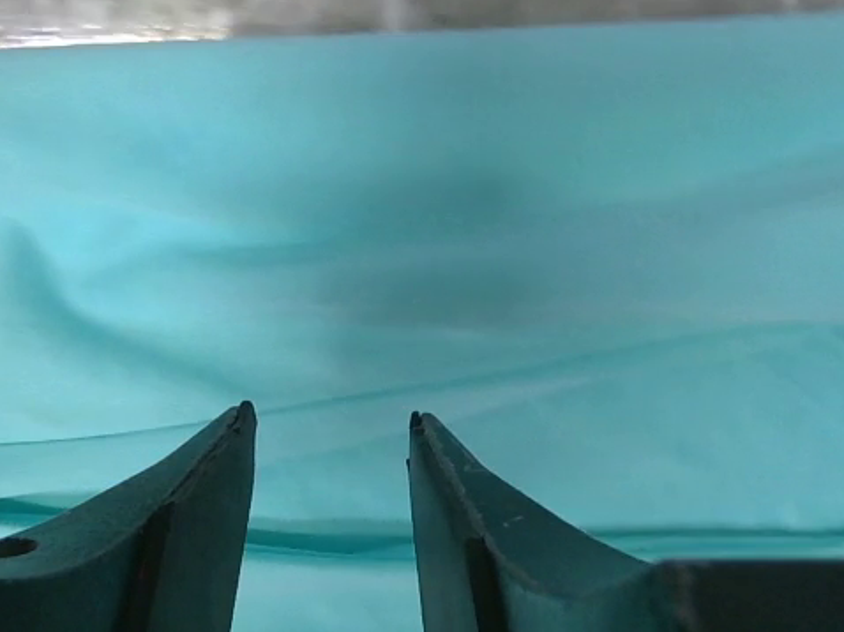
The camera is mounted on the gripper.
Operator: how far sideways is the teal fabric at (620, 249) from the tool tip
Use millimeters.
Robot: right: 85 millimeters
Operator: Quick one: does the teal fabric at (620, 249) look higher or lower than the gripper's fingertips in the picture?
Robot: higher
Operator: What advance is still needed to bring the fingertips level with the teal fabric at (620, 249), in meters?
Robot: 0.075 meters
